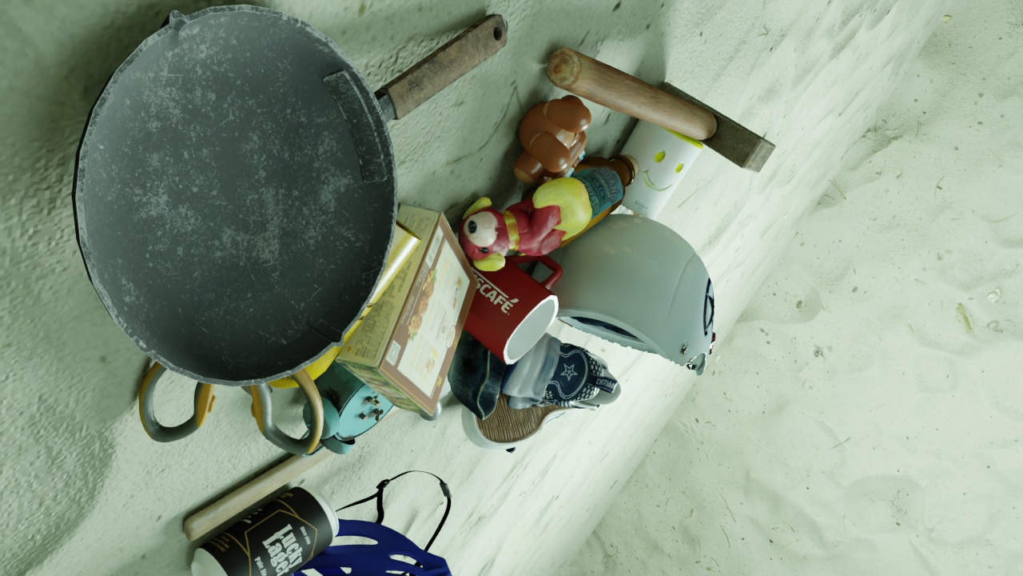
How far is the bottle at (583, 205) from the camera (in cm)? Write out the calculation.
Edges: (535, 209), (631, 158)
True size ~ 12.0 cm
Apparent size = sqrt((631 - 535)**2 + (209 - 158)**2) = 109 px
Focal length ~ 730 px
Depth = focal length * true size / apparent size = 730 * 12.0 / 109 = 80.4 cm
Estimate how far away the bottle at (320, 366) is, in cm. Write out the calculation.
Edges: (411, 231), (285, 389)
True size ~ 14.9 cm
Apparent size = sqrt((411 - 285)**2 + (389 - 231)**2) = 202 px
Depth = focal length * true size / apparent size = 730 * 14.9 / 202 = 53.8 cm
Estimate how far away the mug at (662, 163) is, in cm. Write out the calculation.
Edges: (673, 131), (628, 209)
True size ~ 11.0 cm
Apparent size = sqrt((673 - 628)**2 + (209 - 131)**2) = 90 px
Depth = focal length * true size / apparent size = 730 * 11.0 / 90 = 89.2 cm
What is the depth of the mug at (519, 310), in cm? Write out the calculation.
Edges: (513, 256), (513, 363)
True size ~ 11.2 cm
Apparent size = 363 - 256 = 107 px
Depth = focal length * true size / apparent size = 730 * 11.2 / 107 = 76.4 cm
